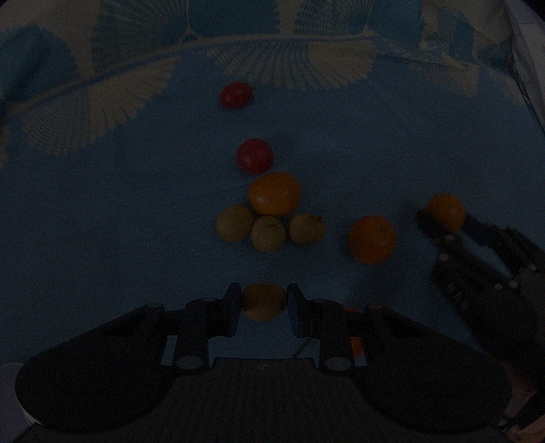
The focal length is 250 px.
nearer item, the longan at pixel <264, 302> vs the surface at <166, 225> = the longan at pixel <264, 302>
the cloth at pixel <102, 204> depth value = 0.19 m
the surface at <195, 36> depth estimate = 0.26 m
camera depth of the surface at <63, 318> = 0.15 m
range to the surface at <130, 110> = 0.23 m
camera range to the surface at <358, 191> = 0.20 m
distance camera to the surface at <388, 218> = 0.20 m
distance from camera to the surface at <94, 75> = 0.24 m
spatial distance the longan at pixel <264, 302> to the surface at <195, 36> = 0.34 m
